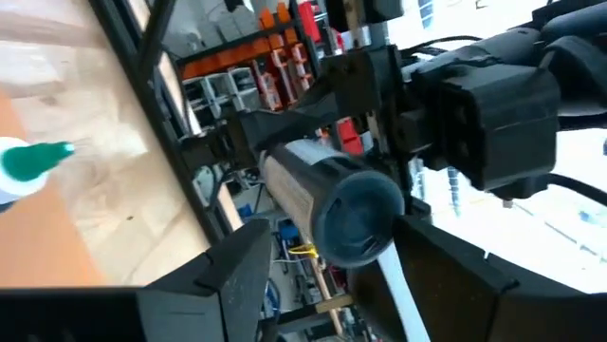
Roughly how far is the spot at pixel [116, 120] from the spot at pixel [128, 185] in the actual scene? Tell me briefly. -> 3.3 inches
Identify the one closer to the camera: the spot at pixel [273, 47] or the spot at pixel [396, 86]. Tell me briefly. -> The spot at pixel [396, 86], I think.
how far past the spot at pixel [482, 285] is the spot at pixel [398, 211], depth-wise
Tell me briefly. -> Close to 2.0 inches.
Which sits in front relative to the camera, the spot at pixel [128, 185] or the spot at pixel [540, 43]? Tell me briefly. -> The spot at pixel [540, 43] is in front.
